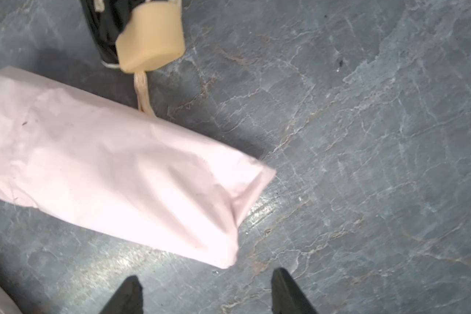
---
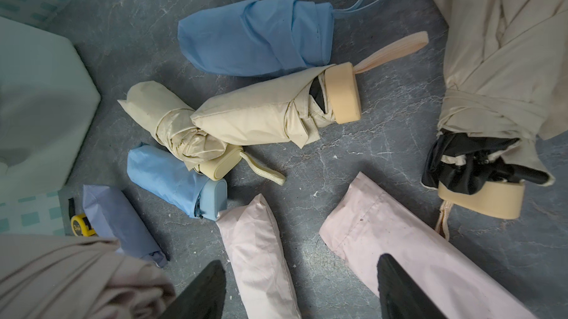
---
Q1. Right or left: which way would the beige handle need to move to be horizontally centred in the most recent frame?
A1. Left.

